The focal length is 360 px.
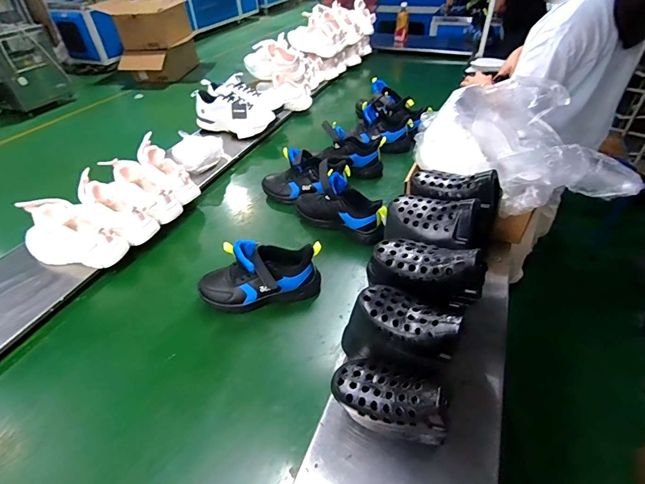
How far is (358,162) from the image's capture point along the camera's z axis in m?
1.03

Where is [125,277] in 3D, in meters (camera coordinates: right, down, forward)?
(-0.454, 0.083, 0.818)

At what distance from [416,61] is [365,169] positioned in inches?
67.75

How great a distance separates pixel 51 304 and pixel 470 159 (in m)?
0.91

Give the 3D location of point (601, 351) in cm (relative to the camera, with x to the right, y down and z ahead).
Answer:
(110.1, 43.3, 138.5)

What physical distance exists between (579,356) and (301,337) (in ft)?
4.39

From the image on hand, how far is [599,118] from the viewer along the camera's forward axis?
113.5 cm

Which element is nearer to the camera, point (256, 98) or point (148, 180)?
point (148, 180)

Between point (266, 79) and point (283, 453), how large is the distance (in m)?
1.33

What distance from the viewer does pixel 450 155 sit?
32.05 inches

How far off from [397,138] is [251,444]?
97.3 centimetres

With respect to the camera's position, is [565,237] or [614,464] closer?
[614,464]

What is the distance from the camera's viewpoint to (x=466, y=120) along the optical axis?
0.85m

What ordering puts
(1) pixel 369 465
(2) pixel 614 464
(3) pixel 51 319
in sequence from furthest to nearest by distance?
(2) pixel 614 464, (3) pixel 51 319, (1) pixel 369 465

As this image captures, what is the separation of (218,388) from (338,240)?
17.33 inches

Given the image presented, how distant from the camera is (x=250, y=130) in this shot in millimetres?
1214

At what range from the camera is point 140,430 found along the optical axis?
1.737 feet

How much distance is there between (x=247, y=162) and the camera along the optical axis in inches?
48.11

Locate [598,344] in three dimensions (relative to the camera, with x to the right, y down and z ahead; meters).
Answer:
(1.107, 0.409, 1.404)

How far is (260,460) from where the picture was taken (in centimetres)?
50.0

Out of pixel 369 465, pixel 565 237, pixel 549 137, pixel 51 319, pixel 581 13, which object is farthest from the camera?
pixel 565 237

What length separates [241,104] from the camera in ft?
3.95

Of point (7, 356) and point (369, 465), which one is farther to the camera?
point (7, 356)
